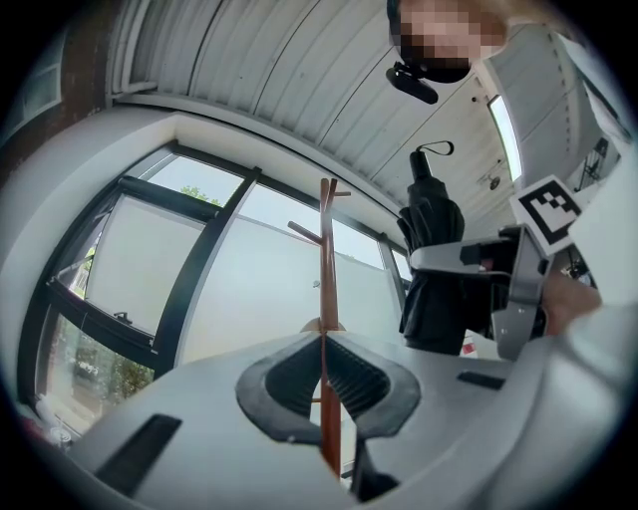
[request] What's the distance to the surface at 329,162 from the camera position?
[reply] 133.5 centimeters
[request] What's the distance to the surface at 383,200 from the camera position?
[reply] 165.9 centimeters
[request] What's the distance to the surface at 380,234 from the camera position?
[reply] 195.3 centimeters
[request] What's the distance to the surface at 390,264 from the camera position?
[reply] 164.5 centimeters
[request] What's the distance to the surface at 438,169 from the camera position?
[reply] 143.1 centimeters
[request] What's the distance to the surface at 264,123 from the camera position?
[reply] 104.9 centimeters
